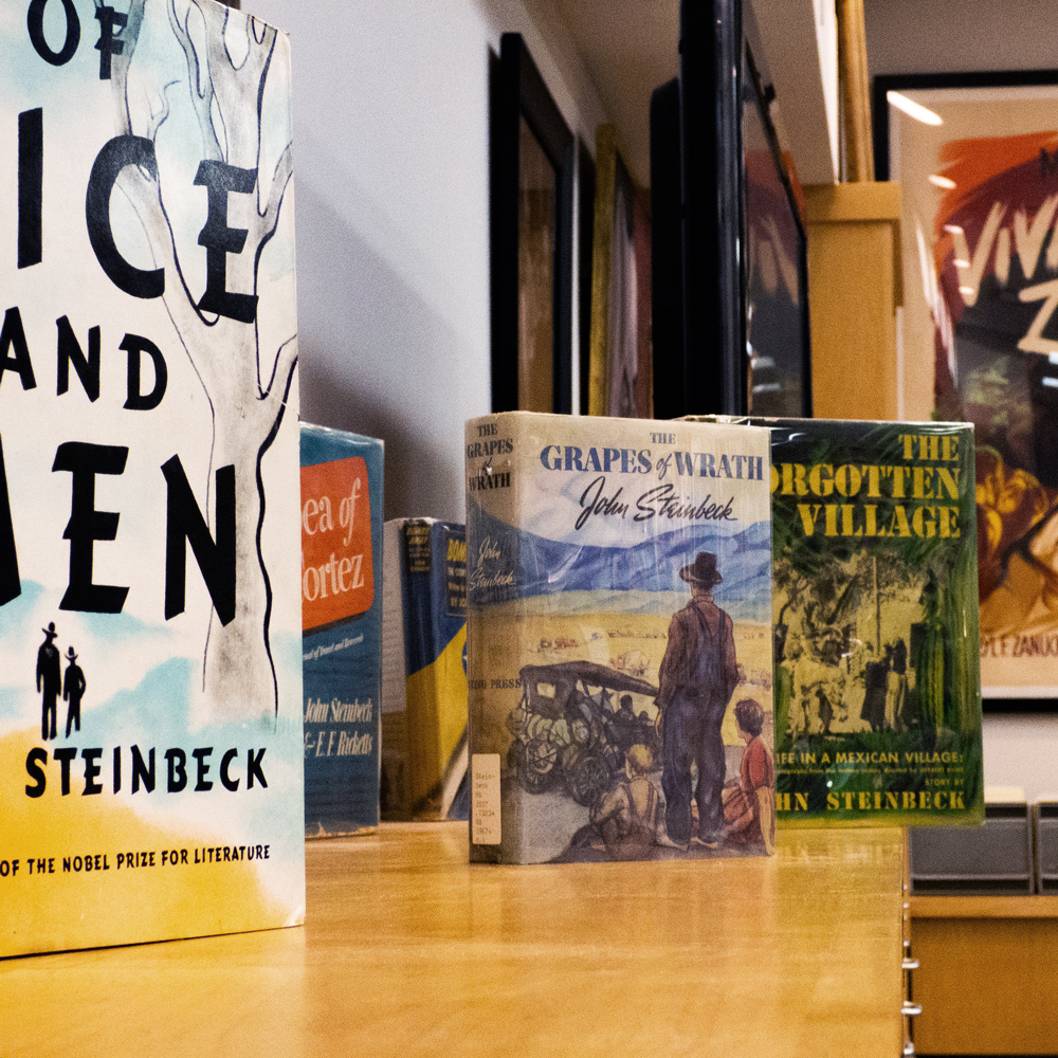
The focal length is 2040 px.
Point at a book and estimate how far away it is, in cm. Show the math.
Pixel: (618, 640)
Endpoints: (612, 421), (624, 856)
Apparent size = √((624 - 612)² + (856 - 421)²) = 435 px
Actual size ≈ 22.2 cm
Depth = focal length × actual size / apparent size = 2040 × 22.2 / 435 = 104.1 cm
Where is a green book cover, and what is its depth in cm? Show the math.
Pixel: (875, 624)
Endpoints: (869, 424), (885, 824)
Apparent size = √((885 - 869)² + (824 - 424)²) = 400 px
Actual size ≈ 23.4 cm
Depth = focal length × actual size / apparent size = 2040 × 23.4 / 400 = 119.3 cm
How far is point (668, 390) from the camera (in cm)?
151.7
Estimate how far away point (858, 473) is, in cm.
119.3
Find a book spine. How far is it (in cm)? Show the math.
Pixel: (491, 630)
Endpoints: (491, 417), (491, 861)
Apparent size = 861 - 417 = 444 px
Actual size ≈ 22.5 cm
Depth = focal length × actual size / apparent size = 2040 × 22.5 / 444 = 103.4 cm
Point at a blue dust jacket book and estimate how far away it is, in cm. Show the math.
Pixel: (340, 630)
Endpoints: (340, 430), (343, 833)
Apparent size = √((343 - 340)² + (833 - 430)²) = 403 px
Actual size ≈ 23.3 cm
Depth = focal length × actual size / apparent size = 2040 × 23.3 / 403 = 117.9 cm
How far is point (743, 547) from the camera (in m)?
1.077
